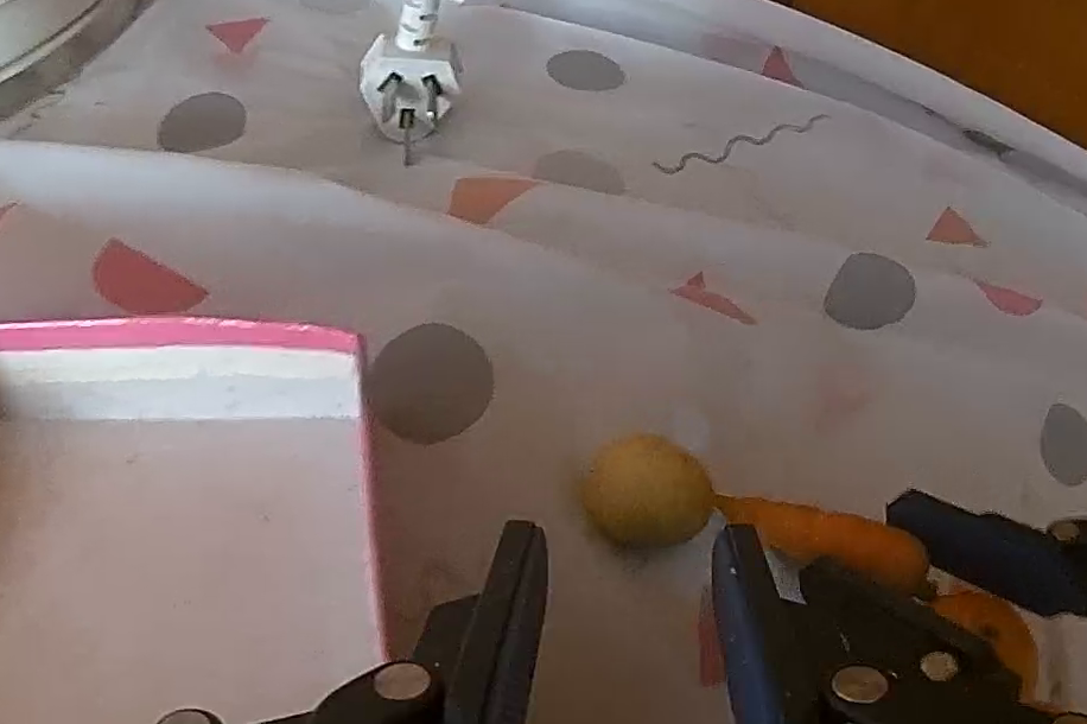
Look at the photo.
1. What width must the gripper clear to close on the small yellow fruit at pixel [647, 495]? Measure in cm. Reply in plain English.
Width-wise, the small yellow fruit at pixel [647, 495] comes in at 2.8 centimetres.
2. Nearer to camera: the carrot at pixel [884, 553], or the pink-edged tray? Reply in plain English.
Between the carrot at pixel [884, 553] and the pink-edged tray, the one more in the foreground is the pink-edged tray.
